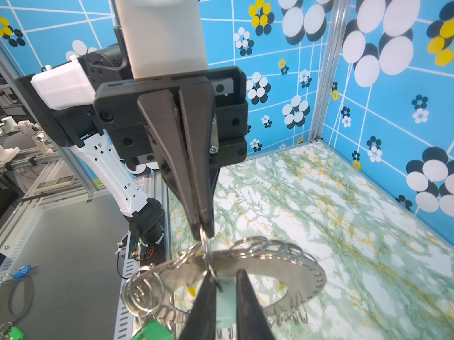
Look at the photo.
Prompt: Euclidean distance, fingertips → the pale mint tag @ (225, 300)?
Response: around 24 millimeters

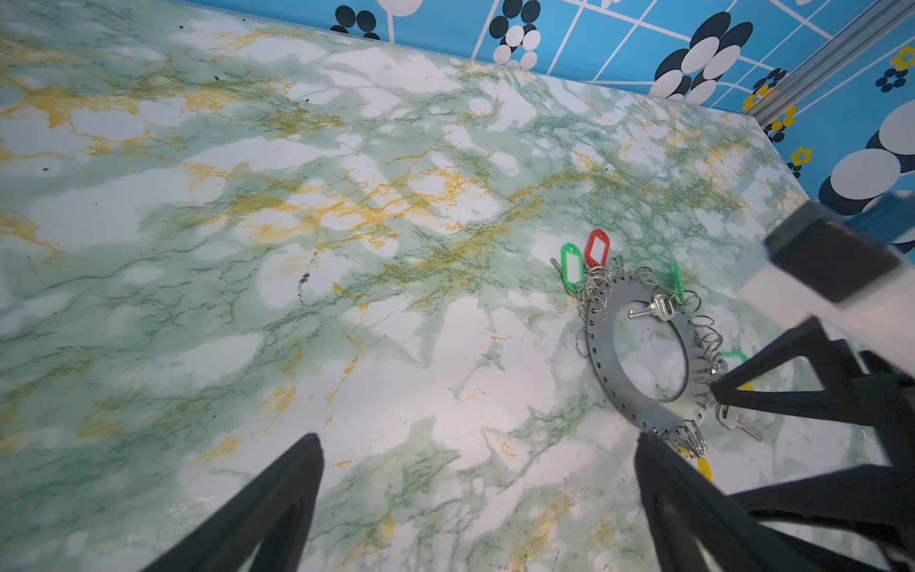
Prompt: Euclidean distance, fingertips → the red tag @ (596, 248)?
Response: around 267 millimeters

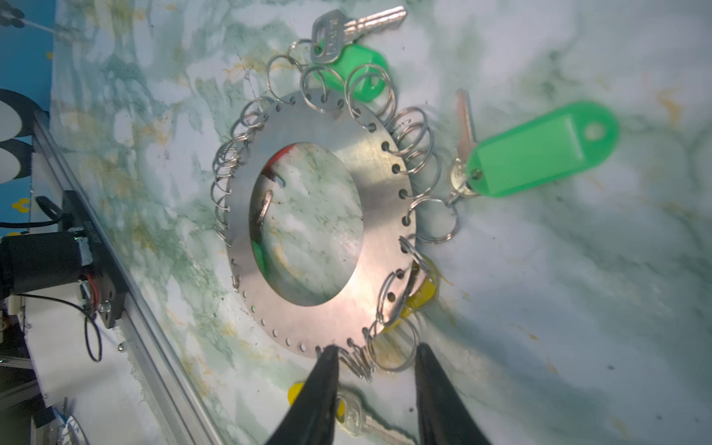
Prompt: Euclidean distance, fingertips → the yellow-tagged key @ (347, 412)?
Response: around 76 millimeters

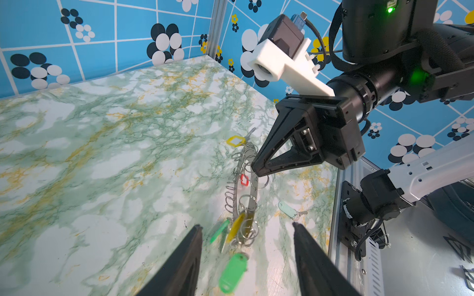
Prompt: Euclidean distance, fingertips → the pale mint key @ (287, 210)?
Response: around 340 millimeters

